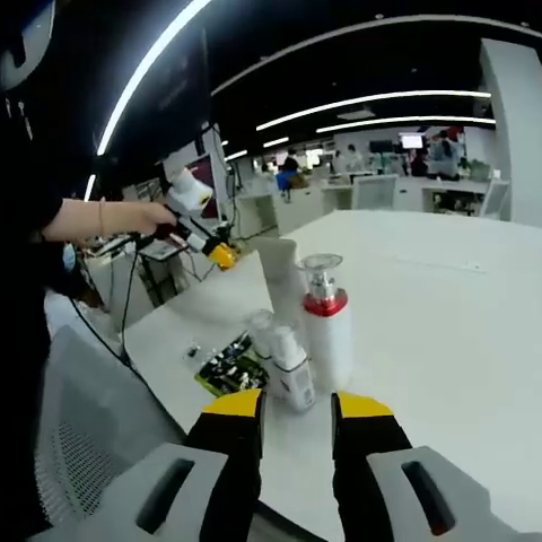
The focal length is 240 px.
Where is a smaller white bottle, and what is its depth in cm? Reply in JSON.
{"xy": [290, 361], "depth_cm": 21.6}
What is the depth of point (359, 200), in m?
1.792
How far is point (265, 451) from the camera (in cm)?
21.3
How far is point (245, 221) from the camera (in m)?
3.801
